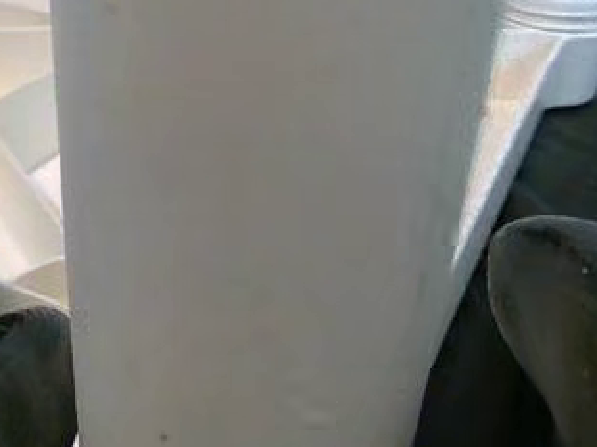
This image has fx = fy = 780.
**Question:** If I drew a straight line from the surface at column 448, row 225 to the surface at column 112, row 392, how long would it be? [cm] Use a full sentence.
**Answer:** distance from the surface at column 448, row 225 to the surface at column 112, row 392 is roughly 3.2 cm

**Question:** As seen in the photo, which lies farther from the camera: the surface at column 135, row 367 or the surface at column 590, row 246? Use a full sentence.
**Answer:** From the camera's viewpoint, the farther of the surface at column 135, row 367 and the surface at column 590, row 246 is the surface at column 590, row 246.

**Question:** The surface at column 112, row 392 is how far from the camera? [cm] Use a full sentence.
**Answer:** The distance between the lens and the surface at column 112, row 392 is 6.7 cm.

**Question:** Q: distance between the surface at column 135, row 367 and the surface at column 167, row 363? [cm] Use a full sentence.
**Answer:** Measured point to point, the surface at column 135, row 367 and the surface at column 167, row 363 are 0.3 cm apart.

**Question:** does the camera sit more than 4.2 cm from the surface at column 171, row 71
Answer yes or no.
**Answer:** yes

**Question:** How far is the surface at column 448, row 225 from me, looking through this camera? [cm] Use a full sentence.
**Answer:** The surface at column 448, row 225 sits 6.6 cm from the camera.

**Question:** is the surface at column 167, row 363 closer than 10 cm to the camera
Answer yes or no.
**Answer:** yes

